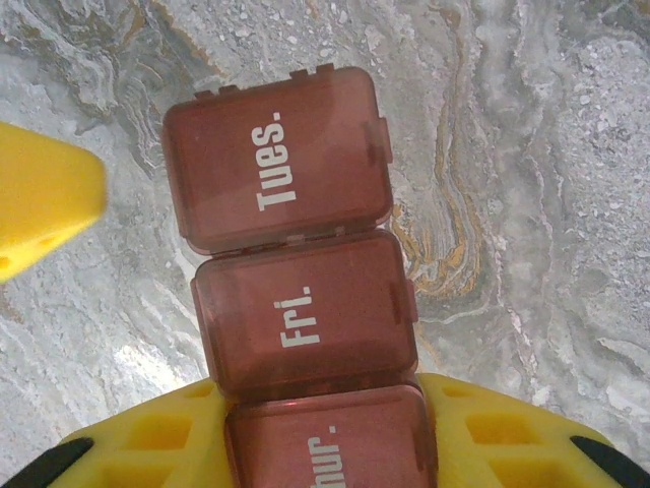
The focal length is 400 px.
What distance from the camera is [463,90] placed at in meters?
0.168

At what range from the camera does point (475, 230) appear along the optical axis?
0.166 m

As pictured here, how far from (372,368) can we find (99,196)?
0.070m

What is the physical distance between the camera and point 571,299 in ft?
0.535

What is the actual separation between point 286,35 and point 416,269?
0.383 feet

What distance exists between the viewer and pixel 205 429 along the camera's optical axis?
6.7 cm

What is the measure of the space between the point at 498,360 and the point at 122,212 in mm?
175

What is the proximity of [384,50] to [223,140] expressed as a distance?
126mm

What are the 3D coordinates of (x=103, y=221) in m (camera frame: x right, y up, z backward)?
(-0.100, 0.010, -0.177)

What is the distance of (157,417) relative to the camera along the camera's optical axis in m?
0.072

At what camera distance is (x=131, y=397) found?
6.86 inches

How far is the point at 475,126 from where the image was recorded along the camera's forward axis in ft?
0.548

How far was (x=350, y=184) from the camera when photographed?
0.229ft

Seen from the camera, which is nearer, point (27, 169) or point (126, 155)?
point (27, 169)

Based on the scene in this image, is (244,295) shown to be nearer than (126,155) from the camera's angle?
Yes

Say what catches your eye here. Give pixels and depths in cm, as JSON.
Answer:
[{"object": "pill box", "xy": [295, 254], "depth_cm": 7.1}]

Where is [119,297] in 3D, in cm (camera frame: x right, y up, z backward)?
(-9.2, -2.4, -17.5)
